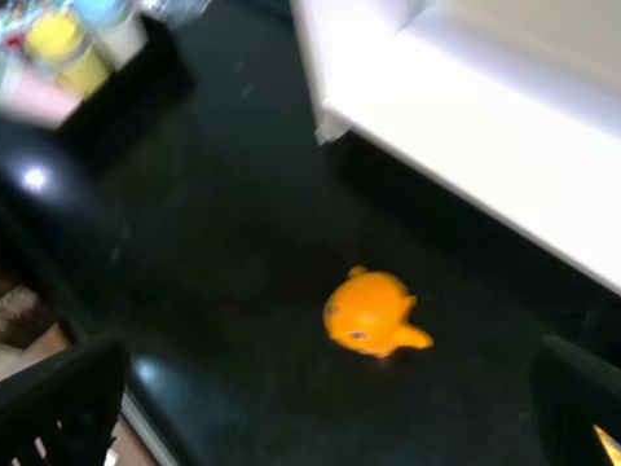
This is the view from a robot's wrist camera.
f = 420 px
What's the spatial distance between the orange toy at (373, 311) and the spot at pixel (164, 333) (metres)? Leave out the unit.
0.268
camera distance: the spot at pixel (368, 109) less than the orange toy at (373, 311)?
No
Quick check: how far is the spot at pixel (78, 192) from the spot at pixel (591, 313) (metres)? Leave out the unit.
0.667
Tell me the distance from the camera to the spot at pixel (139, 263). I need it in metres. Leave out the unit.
0.534
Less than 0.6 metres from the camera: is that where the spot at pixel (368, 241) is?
Yes
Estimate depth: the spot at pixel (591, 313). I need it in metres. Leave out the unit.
0.441
